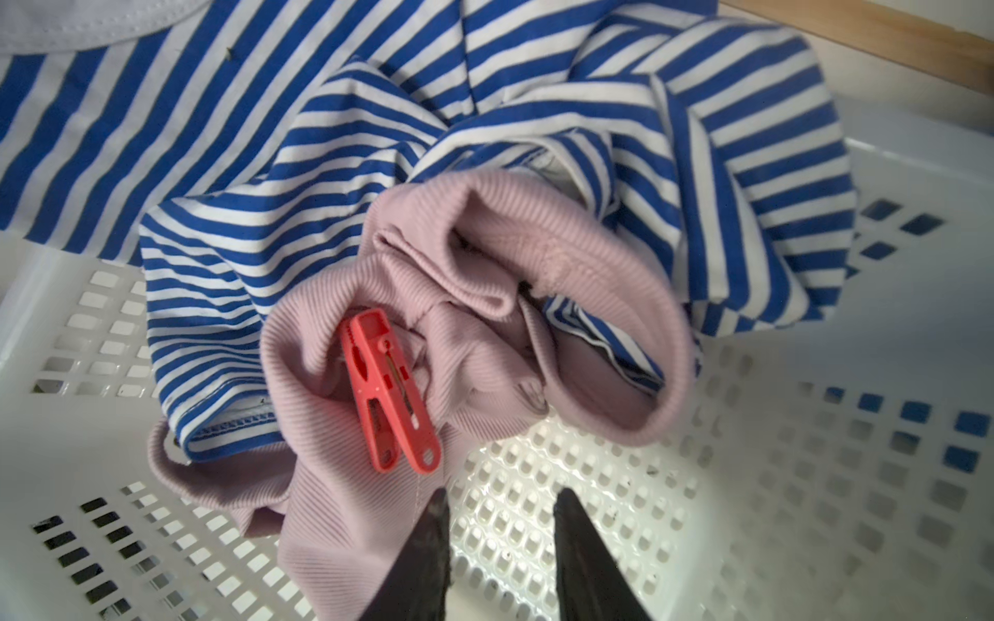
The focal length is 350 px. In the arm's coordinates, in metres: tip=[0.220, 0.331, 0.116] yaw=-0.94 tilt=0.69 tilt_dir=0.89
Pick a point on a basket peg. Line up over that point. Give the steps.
Basket peg: at (390, 392)
Spot straight below the gripper: (537, 443)
Gap right in the picture ~ -0.036 m
Gap up in the picture ~ 0.027 m
Picture right, in the arm's axes = (cos(yaw), sin(yaw)) = (cos(-0.94), sin(-0.94)) = (0.590, -0.808)
Picture up, in the arm's axes = (-sin(yaw), cos(yaw)) = (0.808, 0.590)
Move = gap right * picture right + gap up * picture up = -0.036 * (0.590, -0.808) + 0.027 * (0.808, 0.590) = (0.001, 0.045) m
Target = tip + move = (0.220, 0.331) + (0.001, 0.045) = (0.221, 0.376) m
Distance to move = sqrt(0.001**2 + 0.045**2) = 0.045 m
Already lined up (within 0.02 m)? 0.045 >= 0.02, so no
